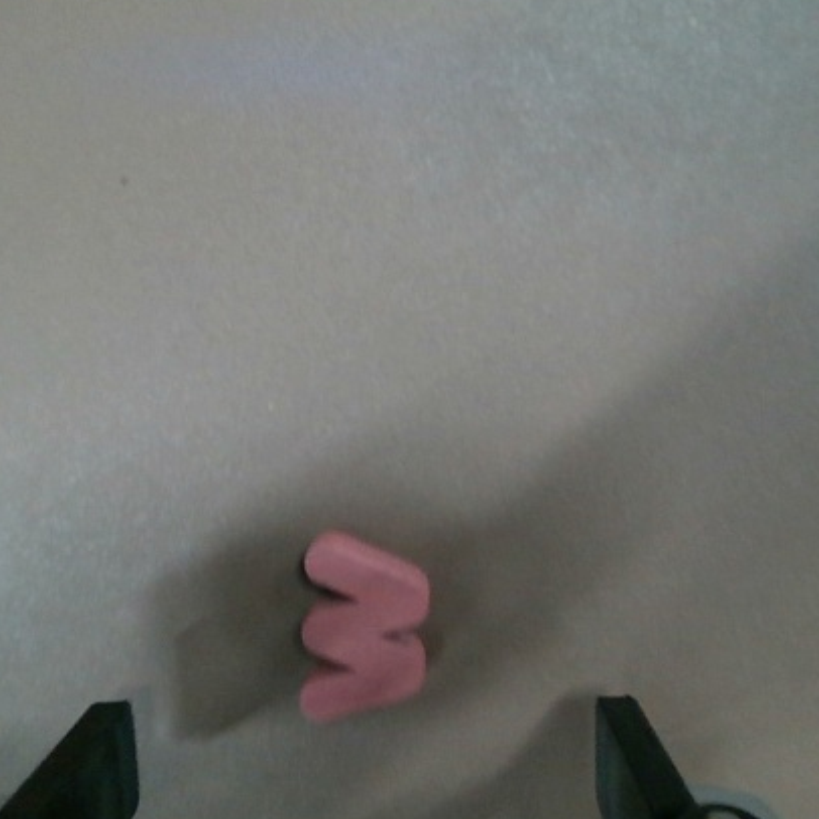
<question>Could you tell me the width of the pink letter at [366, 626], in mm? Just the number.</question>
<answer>24</answer>
